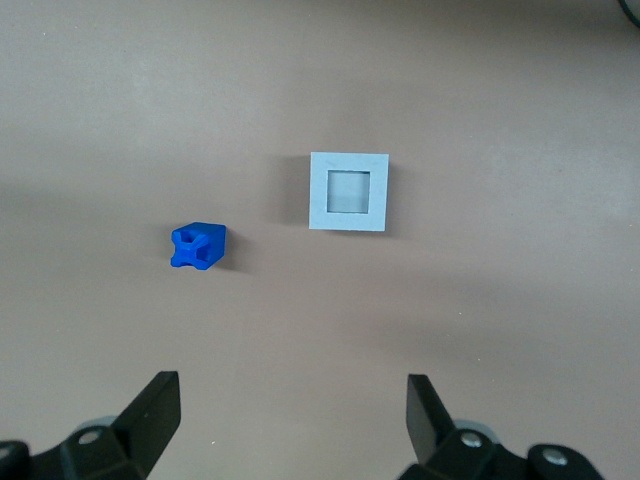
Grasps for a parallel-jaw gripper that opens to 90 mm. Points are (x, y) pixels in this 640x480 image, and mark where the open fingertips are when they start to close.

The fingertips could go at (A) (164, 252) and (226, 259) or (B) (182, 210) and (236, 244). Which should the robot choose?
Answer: A

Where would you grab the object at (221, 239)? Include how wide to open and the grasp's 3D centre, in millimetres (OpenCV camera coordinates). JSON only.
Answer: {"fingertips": [[170, 226], [218, 268]], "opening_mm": 79, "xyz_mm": [-163, 9, 484]}

